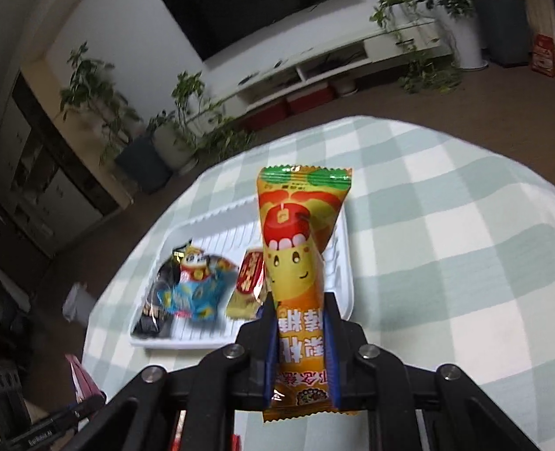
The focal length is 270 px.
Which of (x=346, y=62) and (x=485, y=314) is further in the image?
(x=346, y=62)

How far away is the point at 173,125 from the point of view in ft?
6.835

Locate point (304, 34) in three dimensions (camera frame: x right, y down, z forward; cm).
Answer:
(17.6, -146.4, 169.4)

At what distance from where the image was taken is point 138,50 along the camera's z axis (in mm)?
1807

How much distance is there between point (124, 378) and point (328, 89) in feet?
6.714

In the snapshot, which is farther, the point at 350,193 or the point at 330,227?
the point at 350,193

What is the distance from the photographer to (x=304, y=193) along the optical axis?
0.378 ft

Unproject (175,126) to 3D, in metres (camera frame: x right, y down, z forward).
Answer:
(-0.883, -0.839, 2.095)

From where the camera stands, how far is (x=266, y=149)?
1.587 feet

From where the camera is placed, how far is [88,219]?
119.71 inches

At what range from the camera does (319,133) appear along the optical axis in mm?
440

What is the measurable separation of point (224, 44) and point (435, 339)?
2.290m

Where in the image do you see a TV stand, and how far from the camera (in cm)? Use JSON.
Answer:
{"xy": [343, 63], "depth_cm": 167.8}

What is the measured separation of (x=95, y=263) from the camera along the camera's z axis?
7.147 ft

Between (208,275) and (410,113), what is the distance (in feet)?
4.757

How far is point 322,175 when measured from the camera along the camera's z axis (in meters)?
0.122

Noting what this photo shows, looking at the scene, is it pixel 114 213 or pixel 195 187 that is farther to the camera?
pixel 114 213

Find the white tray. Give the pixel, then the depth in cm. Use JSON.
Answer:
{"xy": [343, 279], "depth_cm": 19.5}

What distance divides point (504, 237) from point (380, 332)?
0.130 metres
